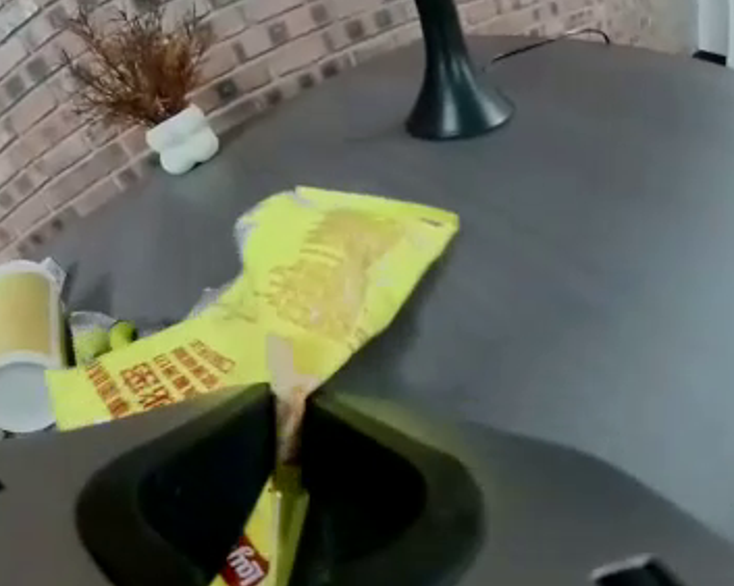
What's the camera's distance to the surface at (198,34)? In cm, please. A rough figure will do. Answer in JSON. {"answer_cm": 41}
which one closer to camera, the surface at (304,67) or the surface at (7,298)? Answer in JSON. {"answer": "surface at (7,298)"}
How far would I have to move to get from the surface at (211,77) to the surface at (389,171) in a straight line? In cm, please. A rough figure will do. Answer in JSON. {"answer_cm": 52}
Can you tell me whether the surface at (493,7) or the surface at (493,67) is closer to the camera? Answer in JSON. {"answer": "surface at (493,67)"}
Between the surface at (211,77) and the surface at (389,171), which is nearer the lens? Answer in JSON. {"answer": "surface at (389,171)"}
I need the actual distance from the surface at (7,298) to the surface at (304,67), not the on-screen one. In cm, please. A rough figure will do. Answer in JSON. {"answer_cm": 68}
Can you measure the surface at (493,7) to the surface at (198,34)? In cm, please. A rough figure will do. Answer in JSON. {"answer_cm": 80}
